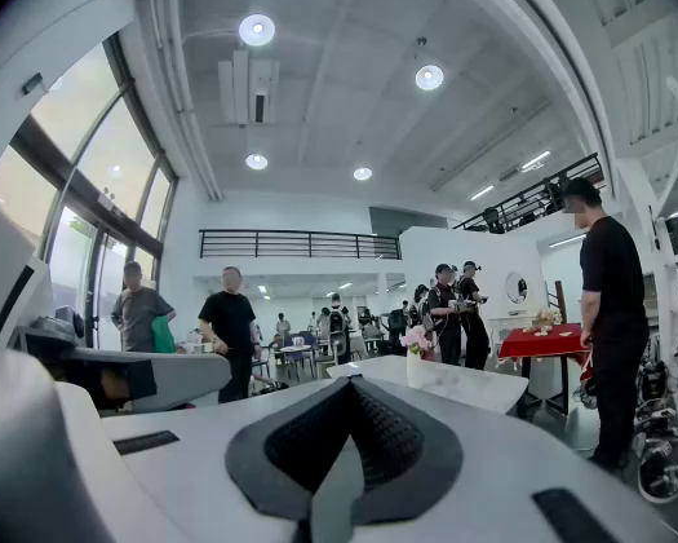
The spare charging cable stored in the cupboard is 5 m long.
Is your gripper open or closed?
It looks closed.
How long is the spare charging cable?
The spare charging cable is 5 m long.
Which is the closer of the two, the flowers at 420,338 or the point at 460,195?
The flowers at 420,338
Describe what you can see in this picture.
A wide, distorted view of a bright, high-ceilinged hall with several people standing around, tables, tall windows on the left and a railed upper level at the back.
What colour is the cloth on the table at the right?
The cloth is red.
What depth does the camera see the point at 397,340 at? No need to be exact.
Approximately 380 cm
